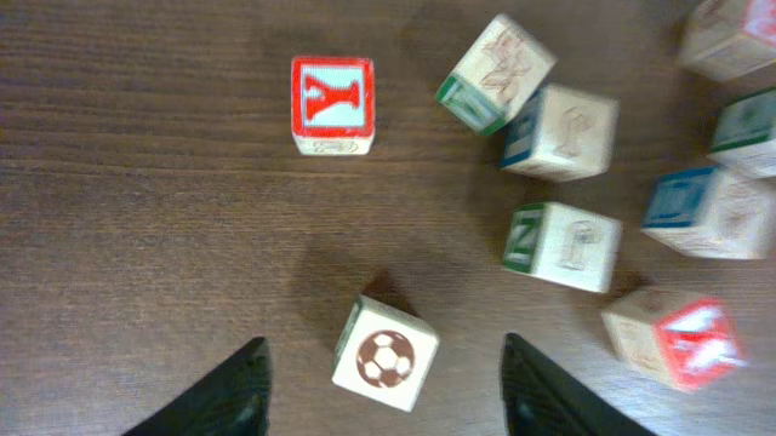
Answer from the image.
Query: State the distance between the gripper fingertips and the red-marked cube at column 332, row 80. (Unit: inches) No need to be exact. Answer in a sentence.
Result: Right now, the red-marked cube at column 332, row 80 is 4in from the gripper tips.
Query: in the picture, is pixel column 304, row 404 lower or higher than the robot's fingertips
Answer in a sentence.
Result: In the picture, pixel column 304, row 404 appears lower than the robot's fingertips.
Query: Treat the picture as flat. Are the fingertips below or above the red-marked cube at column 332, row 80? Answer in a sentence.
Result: In the picture, the fingertips are below the red-marked cube at column 332, row 80.
